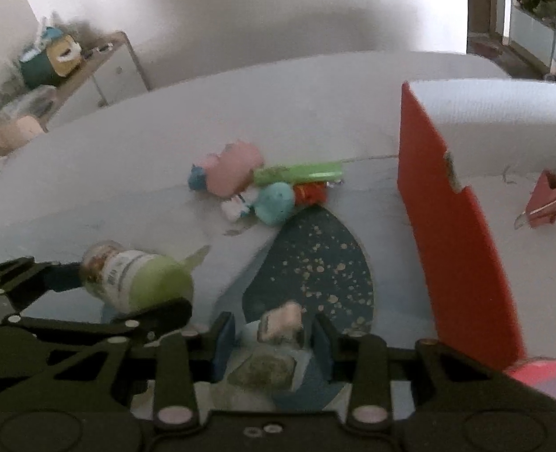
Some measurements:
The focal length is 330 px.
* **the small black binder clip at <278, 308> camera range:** No small black binder clip in this image
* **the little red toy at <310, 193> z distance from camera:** 282 mm
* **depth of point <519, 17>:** 1558 mm
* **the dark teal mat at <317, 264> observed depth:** 245 mm
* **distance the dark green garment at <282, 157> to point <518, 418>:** Not visible
